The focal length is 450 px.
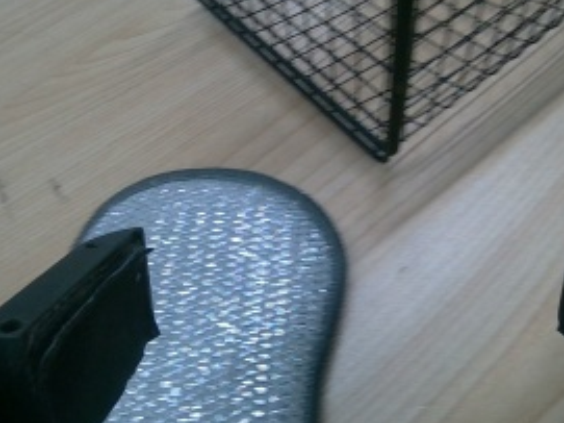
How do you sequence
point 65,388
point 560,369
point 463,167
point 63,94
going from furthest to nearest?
1. point 63,94
2. point 463,167
3. point 560,369
4. point 65,388

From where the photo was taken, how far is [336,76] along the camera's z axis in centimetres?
19.8

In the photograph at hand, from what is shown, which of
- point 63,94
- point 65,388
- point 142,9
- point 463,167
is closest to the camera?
point 65,388

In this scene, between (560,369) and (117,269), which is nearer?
(117,269)

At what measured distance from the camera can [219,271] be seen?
15.0 cm

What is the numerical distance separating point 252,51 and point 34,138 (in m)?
0.108

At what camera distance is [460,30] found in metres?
0.200

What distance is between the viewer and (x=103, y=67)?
228mm

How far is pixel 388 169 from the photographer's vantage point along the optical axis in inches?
6.81

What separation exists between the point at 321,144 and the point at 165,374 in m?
0.103

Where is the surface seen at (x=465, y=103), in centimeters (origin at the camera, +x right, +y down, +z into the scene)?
(7.5, -4.4, 18.2)

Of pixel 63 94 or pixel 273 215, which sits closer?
pixel 273 215

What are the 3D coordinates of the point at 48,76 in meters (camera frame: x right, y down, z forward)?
(-0.116, -0.067, 0.232)

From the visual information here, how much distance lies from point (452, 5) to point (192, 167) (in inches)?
5.36

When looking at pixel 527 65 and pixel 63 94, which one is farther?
pixel 63 94

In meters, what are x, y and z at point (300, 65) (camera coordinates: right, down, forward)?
(0.009, -0.066, 0.204)

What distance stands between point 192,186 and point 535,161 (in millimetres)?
128

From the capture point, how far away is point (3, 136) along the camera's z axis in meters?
0.216

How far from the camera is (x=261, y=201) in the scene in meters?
0.161

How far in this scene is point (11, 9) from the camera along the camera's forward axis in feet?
0.871

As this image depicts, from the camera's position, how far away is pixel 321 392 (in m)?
0.133

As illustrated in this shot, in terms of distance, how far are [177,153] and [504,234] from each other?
0.132 metres

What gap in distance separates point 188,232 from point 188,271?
1.5cm
